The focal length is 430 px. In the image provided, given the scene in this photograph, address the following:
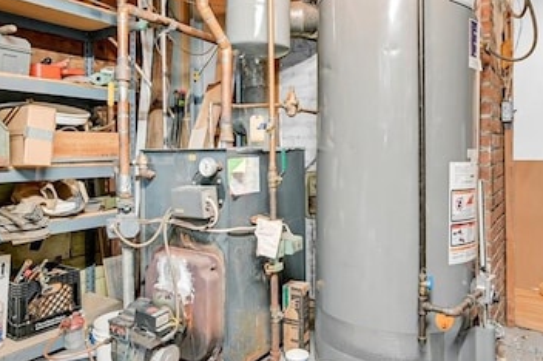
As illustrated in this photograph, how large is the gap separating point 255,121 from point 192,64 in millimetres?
1233

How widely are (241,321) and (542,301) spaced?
85.3 inches

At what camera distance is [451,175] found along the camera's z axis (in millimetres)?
1640

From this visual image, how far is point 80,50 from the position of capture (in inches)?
110

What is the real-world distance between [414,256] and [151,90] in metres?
1.89

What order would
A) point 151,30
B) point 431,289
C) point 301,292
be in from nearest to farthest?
1. point 431,289
2. point 301,292
3. point 151,30

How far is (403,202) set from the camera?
1.63 meters

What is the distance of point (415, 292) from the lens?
5.43 ft

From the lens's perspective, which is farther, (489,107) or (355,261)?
(489,107)

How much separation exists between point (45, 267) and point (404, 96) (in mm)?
2101

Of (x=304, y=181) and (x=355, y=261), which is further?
(x=304, y=181)

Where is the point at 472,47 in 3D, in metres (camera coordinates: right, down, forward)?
(0.82, -0.54, 1.68)

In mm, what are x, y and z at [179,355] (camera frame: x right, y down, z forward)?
(-370, 706, 1817)

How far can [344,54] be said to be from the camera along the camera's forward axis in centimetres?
171

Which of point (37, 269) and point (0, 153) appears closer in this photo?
point (0, 153)

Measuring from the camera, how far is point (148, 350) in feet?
5.48

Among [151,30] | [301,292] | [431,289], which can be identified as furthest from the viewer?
[151,30]

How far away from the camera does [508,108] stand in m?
2.44

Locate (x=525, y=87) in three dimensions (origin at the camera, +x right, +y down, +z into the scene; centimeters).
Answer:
(211, -78, 346)

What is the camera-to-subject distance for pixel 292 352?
1.83m

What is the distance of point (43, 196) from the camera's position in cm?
231

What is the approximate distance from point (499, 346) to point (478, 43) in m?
1.55

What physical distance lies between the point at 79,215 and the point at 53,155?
14.2 inches
